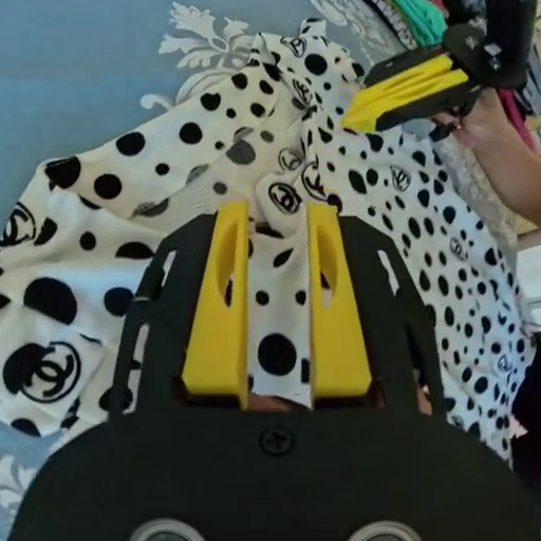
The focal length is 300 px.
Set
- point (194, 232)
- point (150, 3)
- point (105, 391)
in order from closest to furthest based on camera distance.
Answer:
point (194, 232), point (105, 391), point (150, 3)

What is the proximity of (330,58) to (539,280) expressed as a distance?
74.14 inches

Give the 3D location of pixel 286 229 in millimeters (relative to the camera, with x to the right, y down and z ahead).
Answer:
(11, -27, 194)

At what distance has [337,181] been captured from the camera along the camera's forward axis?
0.757 feet

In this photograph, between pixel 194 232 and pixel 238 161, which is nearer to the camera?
pixel 194 232

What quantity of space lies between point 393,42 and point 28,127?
22.33 inches

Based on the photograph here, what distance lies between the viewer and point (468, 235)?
0.331 meters

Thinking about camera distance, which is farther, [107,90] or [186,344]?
[107,90]

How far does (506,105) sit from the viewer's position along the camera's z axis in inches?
16.30

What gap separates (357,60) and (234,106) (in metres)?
0.246

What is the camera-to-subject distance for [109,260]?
0.424ft

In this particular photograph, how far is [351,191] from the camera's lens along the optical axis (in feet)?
0.777

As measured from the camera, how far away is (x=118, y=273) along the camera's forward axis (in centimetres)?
13.0

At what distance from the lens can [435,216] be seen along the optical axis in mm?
303

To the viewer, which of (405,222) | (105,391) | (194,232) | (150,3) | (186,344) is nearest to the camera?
(186,344)

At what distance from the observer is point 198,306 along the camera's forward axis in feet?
0.268

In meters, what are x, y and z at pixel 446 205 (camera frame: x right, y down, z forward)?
(0.212, -0.071, 0.314)

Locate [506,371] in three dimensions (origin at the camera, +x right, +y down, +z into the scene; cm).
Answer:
(30.0, 14.5, 30.4)

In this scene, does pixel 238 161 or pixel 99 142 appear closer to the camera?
pixel 99 142

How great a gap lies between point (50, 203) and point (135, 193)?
4.8 centimetres

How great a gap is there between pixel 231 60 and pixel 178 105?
2.97 inches

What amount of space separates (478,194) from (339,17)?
0.360 metres

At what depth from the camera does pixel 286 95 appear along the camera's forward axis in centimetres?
22.3
